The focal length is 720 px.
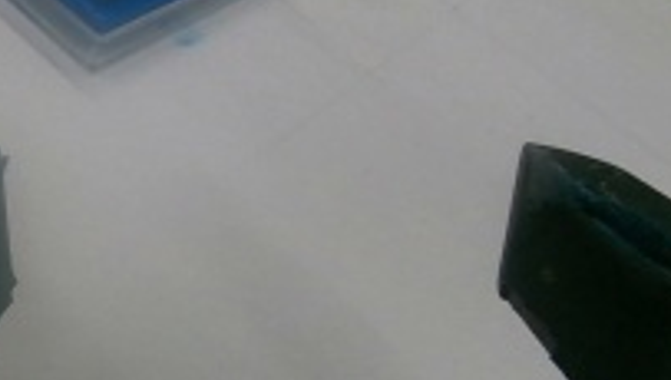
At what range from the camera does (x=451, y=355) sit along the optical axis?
0.193 metres

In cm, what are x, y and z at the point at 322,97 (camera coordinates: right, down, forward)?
(-0.5, -3.0, 23.5)

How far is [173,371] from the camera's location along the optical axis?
0.512ft

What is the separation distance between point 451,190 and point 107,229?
0.110 m

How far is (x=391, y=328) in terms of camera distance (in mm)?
190

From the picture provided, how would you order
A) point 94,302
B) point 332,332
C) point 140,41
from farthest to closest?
point 140,41 → point 332,332 → point 94,302

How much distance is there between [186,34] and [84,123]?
5.5 cm

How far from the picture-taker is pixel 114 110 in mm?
194

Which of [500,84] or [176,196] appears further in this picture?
[500,84]

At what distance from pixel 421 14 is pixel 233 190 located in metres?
0.133

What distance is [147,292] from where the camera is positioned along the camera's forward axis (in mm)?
164

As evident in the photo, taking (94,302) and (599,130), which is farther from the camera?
(599,130)

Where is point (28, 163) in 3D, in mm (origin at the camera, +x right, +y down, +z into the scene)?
(-77, -7, 171)

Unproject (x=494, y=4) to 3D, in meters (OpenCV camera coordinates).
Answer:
(0.065, -0.079, 0.319)

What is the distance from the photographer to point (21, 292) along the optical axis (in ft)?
0.493

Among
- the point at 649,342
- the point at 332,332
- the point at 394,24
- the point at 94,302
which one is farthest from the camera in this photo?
the point at 394,24

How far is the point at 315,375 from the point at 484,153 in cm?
11.0

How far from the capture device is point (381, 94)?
0.249m

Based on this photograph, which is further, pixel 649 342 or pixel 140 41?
pixel 140 41

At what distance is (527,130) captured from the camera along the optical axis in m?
0.271

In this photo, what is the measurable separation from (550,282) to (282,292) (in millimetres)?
96

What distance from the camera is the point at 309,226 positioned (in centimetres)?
19.8
